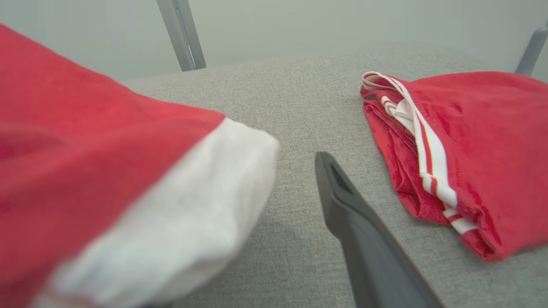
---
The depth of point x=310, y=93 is 30 centimeters.
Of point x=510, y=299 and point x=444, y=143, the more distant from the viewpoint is point x=444, y=143.
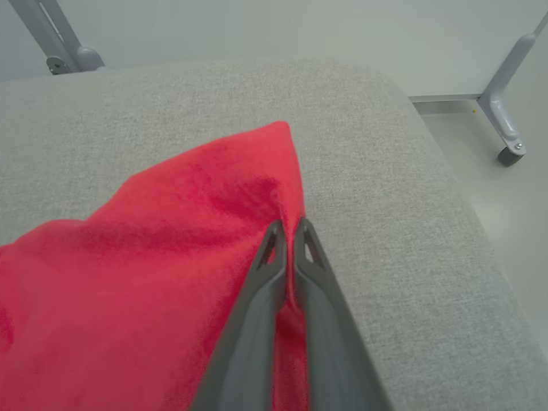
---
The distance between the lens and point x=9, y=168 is 21 centimeters.
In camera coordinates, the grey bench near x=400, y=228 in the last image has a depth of 20 centimeters.
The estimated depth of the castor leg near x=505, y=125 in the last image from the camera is 69 centimeters.
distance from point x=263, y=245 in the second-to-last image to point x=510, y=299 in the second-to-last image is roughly 14 centimeters
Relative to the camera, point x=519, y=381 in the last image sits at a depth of 15 centimeters.
